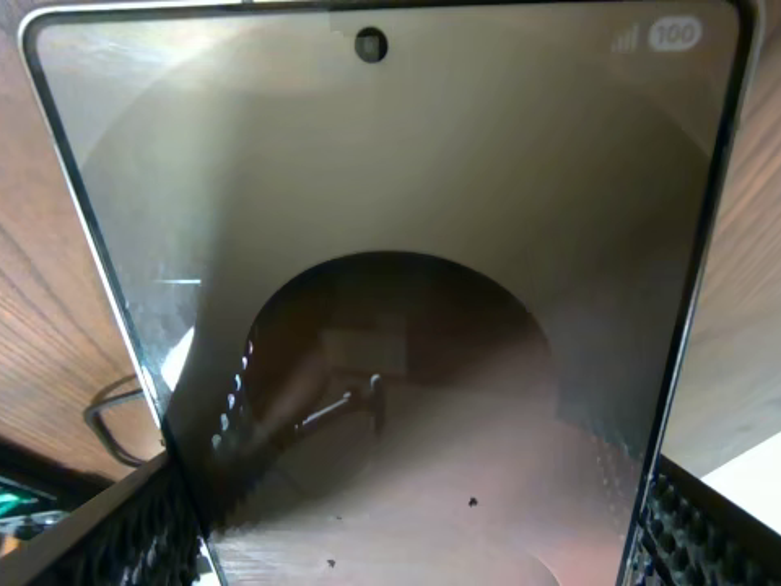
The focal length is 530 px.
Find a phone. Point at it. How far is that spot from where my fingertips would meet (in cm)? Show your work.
Where the fingertips would meet: at (420, 480), depth ~ 9.5 cm
Phone: at (397, 184), depth ~ 6.6 cm
Forward = object depth - fingertip depth = 6.6 - 9.5 = -2.9 cm
Right of the fingertips ~ -0.3 cm
Down from the fingertips ~ -4.7 cm
Distance = sqrt(forward**2 + right**2 + down**2) = sqrt((-2.9)**2 + (-0.3)**2 + (-4.7)**2) = 5.5 cm
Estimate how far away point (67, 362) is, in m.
0.280
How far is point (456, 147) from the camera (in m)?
0.063
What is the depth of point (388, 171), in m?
0.065
